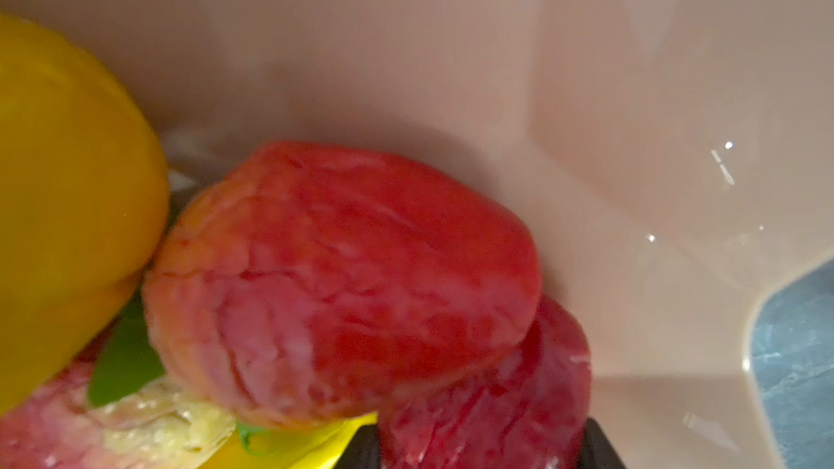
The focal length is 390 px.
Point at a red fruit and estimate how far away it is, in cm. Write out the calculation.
Location: (482, 445)
Opposite edges: (381, 438), (581, 438)
Size in pixels = 581 − 381 = 200 px
Physical size ≈ 4.0 cm
Depth = focal length × physical size ÷ size in pixels = 390 × 4.0 ÷ 200 = 7.8 cm
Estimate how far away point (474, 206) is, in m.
0.076
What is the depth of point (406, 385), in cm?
6.6
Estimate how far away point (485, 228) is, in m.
0.074
